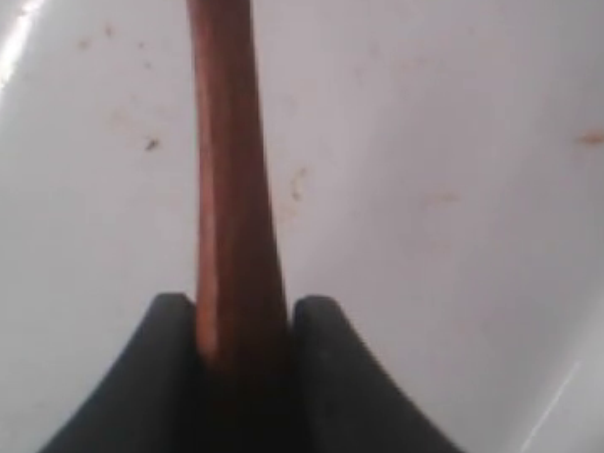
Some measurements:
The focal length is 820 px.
Could you estimate how far the spot at pixel (373, 148) is from the camera? Reply in plain English. -> Depth: 15.7cm.
I'm trying to tell which is farther from the camera, the spot at pixel (317, 348) or the spot at pixel (39, 262). Reply in plain English. -> That would be the spot at pixel (39, 262).
Which one's further back, the dark reddish-brown spoon at (222, 64) or the spot at pixel (561, 391)? Reply in plain English. -> The spot at pixel (561, 391).
